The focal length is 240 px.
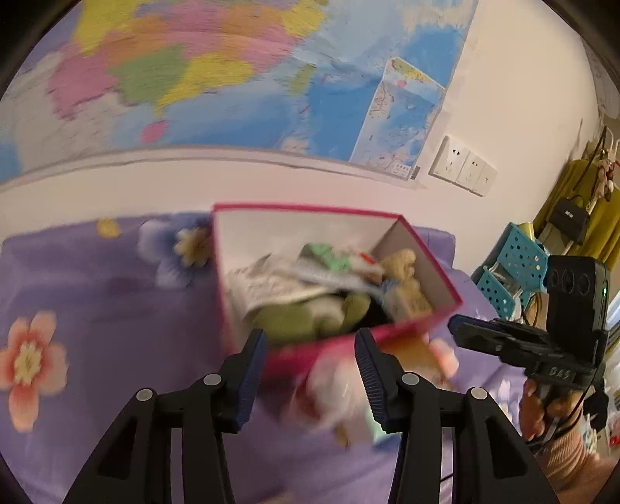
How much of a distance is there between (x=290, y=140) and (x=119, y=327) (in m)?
0.313

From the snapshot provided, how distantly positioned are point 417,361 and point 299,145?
0.302 metres

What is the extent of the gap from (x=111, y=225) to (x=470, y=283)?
710mm

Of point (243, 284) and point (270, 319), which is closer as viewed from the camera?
point (270, 319)

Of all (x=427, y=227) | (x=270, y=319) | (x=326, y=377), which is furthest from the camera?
(x=427, y=227)

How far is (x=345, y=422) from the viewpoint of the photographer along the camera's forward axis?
0.195 m

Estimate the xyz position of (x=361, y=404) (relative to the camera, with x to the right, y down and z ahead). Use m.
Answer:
(0.043, 0.114, 0.179)

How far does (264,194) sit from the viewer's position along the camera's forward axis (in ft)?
1.066

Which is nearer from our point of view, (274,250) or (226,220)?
(226,220)

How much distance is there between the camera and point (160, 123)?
0.198 m

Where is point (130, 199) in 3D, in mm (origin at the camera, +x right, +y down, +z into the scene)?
(-246, -99, 246)

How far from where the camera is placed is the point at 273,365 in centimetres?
16.5

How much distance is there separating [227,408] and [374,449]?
211mm

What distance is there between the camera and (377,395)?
83 millimetres

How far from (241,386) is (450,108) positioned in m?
0.471

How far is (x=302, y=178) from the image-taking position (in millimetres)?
327

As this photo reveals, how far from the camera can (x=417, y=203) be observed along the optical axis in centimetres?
43.6

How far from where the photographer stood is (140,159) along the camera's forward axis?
21.7 centimetres

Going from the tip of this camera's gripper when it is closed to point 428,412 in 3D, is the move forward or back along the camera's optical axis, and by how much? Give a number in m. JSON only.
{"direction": "back", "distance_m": 0.068}

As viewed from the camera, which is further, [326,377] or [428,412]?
[326,377]

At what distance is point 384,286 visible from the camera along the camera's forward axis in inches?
12.48

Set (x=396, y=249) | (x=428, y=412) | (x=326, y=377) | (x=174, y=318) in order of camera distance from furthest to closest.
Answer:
(x=396, y=249), (x=174, y=318), (x=326, y=377), (x=428, y=412)

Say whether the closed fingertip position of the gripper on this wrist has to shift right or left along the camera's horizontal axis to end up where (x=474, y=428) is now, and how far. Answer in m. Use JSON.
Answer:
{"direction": "right", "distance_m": 0.053}

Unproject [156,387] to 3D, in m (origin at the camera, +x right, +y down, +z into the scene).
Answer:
(-0.153, 0.115, 0.179)

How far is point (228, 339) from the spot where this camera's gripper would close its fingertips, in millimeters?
66

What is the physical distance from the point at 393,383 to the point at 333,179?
320 mm

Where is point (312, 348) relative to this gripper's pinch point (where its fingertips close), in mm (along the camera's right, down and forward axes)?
(1, 21, 36)
